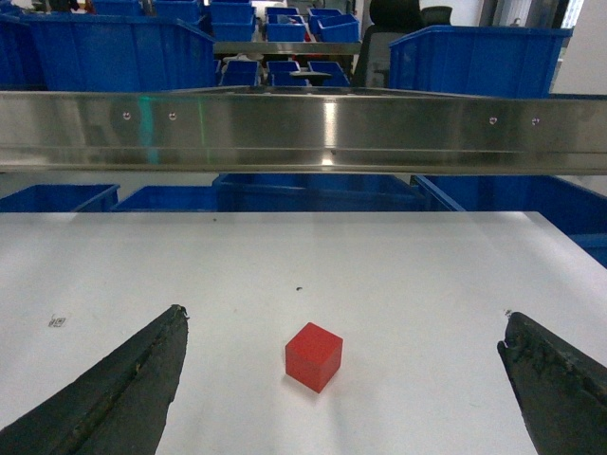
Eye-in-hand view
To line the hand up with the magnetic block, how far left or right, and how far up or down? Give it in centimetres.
1.0 centimeters left and 16.3 centimeters down should do it.
